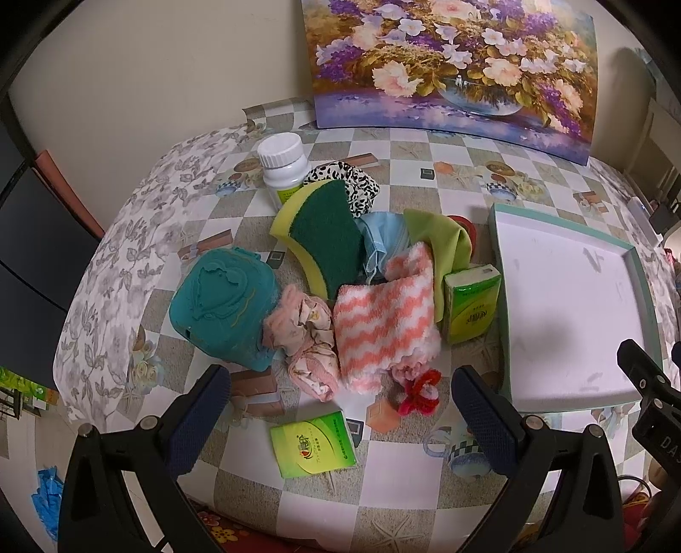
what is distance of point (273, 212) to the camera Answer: The camera is 33.3 centimeters from point (273, 212).
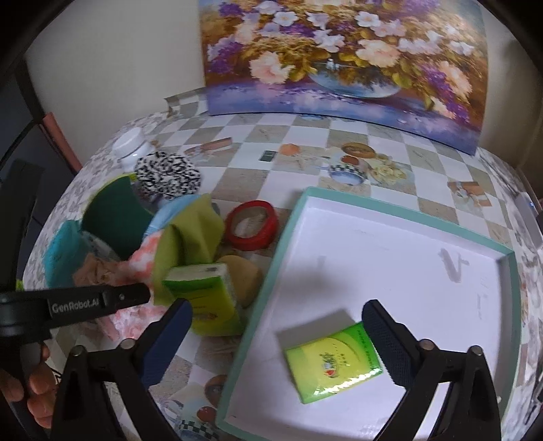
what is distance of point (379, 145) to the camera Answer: The camera is 27.5 centimeters from point (379, 145).
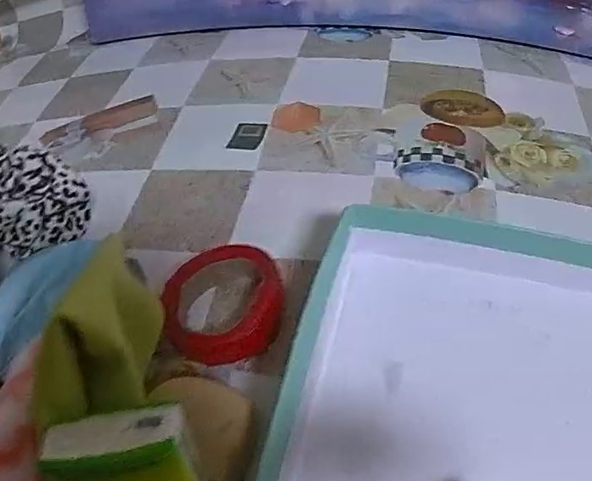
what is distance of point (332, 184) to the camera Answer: The camera is 27.9 centimeters from point (332, 184).
